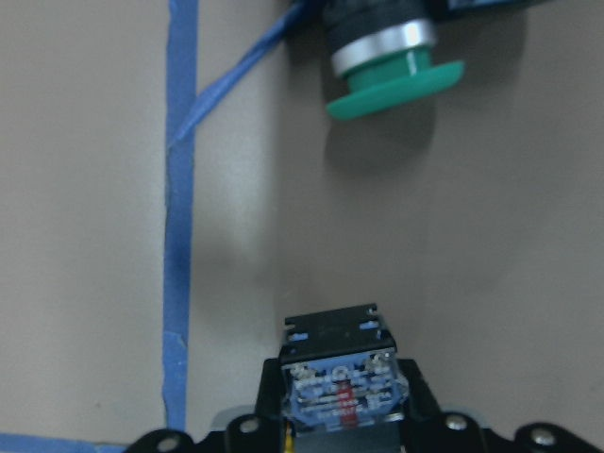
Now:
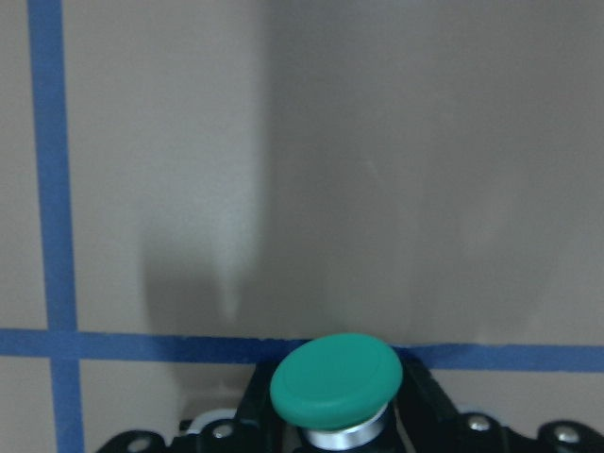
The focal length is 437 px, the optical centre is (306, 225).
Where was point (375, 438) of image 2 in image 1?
moved
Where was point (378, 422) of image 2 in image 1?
moved
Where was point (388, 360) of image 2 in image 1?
moved
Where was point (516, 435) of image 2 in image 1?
on the gripper
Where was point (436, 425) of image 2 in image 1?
on the gripper
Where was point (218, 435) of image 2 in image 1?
on the gripper
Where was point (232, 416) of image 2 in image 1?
on the gripper
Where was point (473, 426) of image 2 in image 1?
on the gripper
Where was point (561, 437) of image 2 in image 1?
on the gripper
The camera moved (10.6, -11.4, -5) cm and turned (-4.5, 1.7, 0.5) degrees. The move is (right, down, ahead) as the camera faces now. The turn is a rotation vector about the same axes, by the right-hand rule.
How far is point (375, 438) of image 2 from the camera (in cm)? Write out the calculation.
Match in image 1: it moved, so can't triangulate
Depth by eye ~ 12.3 cm
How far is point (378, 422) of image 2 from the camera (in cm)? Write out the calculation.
Match in image 1: it moved, so can't triangulate
Depth by eye ~ 12.5 cm
